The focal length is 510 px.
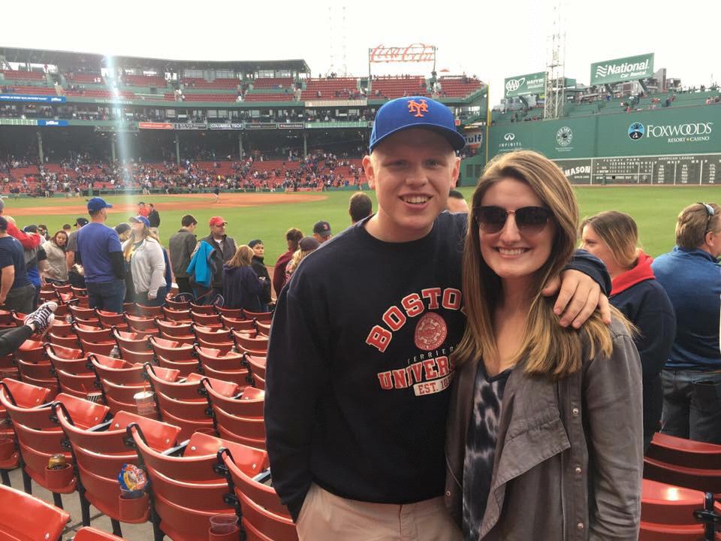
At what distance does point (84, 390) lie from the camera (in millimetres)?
4613

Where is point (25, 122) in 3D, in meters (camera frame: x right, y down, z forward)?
(-32.12, -14.24, 49.44)

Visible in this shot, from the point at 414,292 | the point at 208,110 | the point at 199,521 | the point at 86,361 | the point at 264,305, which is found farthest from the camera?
the point at 208,110

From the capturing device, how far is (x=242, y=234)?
18859mm

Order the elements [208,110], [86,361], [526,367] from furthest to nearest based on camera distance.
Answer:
[208,110]
[86,361]
[526,367]

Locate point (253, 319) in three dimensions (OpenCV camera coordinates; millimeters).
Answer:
(-1537, 706, 7395)

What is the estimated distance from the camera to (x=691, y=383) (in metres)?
3.17

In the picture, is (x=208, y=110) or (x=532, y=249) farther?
(x=208, y=110)

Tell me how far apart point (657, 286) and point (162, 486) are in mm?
2543

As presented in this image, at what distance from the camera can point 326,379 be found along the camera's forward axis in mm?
1700

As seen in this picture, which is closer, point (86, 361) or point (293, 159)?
point (86, 361)

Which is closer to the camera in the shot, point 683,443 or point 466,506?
point 466,506

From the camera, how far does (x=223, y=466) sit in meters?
2.32

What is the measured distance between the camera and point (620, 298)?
2.53m

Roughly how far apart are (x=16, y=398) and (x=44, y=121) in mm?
56635

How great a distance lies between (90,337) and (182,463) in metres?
4.41

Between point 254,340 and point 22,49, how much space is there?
63661mm

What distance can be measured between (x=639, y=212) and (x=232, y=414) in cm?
2189

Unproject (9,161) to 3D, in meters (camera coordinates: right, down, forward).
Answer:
(-35.43, -10.95, 51.97)

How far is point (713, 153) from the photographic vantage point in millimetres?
34219

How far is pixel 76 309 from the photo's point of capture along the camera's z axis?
7449mm

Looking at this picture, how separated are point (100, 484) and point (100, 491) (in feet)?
0.16

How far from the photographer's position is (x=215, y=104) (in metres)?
56.7
